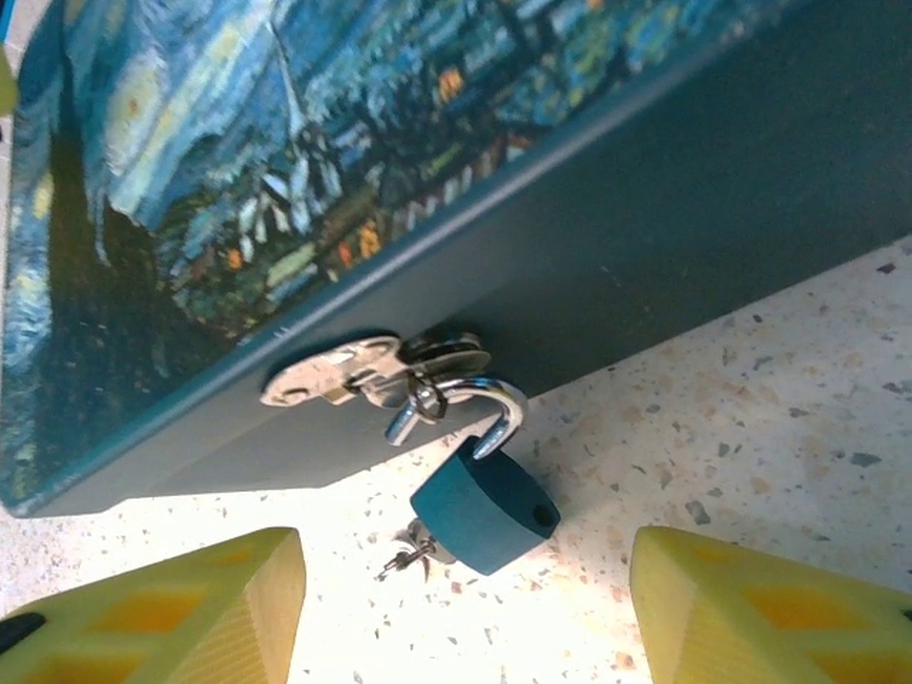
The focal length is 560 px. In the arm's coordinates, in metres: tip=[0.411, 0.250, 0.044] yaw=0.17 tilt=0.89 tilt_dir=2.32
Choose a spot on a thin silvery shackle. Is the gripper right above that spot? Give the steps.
Thin silvery shackle: pixel (515, 406)
Going straight down, the gripper lands at: (506, 548)
Error right in the image ≈ 0.010 m
Error up in the image ≈ 0.025 m
Image right, in the arm's axes = (cos(yaw), sin(yaw)) = (cos(0.17), sin(0.17)) = (0.986, 0.169)
Image up, in the arm's axes = (-sin(yaw), cos(yaw)) = (-0.169, 0.986)
Move = error right * image right + error up * image up = 0.010 * (0.986, 0.169) + 0.025 * (-0.169, 0.986) = (0.006, 0.026) m
Goal = tip + move = (0.411, 0.250) + (0.006, 0.026) = (0.417, 0.276) m
Distance to move = sqrt(0.006^2 + 0.026^2) = 0.027 m
Lined up (within 0.02 m)? 0.027 >= 0.02, so no
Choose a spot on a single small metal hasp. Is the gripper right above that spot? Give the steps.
Single small metal hasp: pixel (331, 376)
Going straight down, the gripper lands at: (506, 548)
Error right in the image ≈ 0.000 m
Error up in the image ≈ 0.025 m
Image right, in the arm's axes = (cos(yaw), sin(yaw)) = (cos(0.17), sin(0.17)) = (0.986, 0.169)
Image up, in the arm's axes = (-sin(yaw), cos(yaw)) = (-0.169, 0.986)
Move = error right * image right + error up * image up = 0.000 * (0.986, 0.169) + 0.025 * (-0.169, 0.986) = (-0.004, 0.025) m
Goal = tip + move = (0.411, 0.250) + (-0.004, 0.025) = (0.407, 0.275) m
Distance to move = sqrt((-0.004)^2 + 0.025^2) = 0.025 m
Lined up (within 0.02 m)? 0.025 >= 0.02, so no
